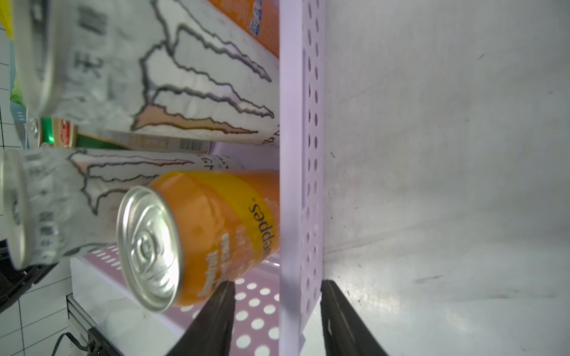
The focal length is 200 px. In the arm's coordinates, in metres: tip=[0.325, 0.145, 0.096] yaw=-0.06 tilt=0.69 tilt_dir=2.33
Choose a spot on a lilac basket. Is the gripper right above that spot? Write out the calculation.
Lilac basket: pixel (260, 328)
Going straight down, the gripper lands at: (278, 291)
Offset right in the image ≈ -0.032 m
Offset up in the image ≈ -0.046 m
Image right, in the arm's axes = (cos(yaw), sin(yaw)) = (cos(-0.06), sin(-0.06)) = (0.998, -0.060)
Image up, in the arm's axes = (-sin(yaw), cos(yaw)) = (0.060, 0.998)
Move = offset right · image right + offset up · image up = -0.032 · (0.998, -0.060) + (-0.046) · (0.060, 0.998) = (-0.035, -0.044) m
Target = tip + move = (0.325, 0.145) + (-0.035, -0.044) = (0.290, 0.101) m
Length of the move = √((-0.035)² + (-0.044)²) = 0.056 m
Lined up (within 0.02 m)? 0.056 ≥ 0.02, so no
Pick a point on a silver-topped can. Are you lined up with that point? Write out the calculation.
Silver-topped can: pixel (64, 187)
Going straight down, the gripper lands at: (278, 291)
Offset right in the image ≈ -0.088 m
Offset up in the image ≈ 0.046 m
Image right, in the arm's axes = (cos(yaw), sin(yaw)) = (cos(-0.06), sin(-0.06)) = (0.998, -0.060)
Image up, in the arm's axes = (-sin(yaw), cos(yaw)) = (0.060, 0.998)
Move = offset right · image right + offset up · image up = -0.088 · (0.998, -0.060) + 0.046 · (0.060, 0.998) = (-0.085, 0.051) m
Target = tip + move = (0.325, 0.145) + (-0.085, 0.051) = (0.240, 0.196) m
Length of the move = √((-0.085)² + 0.051²) = 0.099 m
Lined up (within 0.02 m)? 0.099 ≥ 0.02, so no
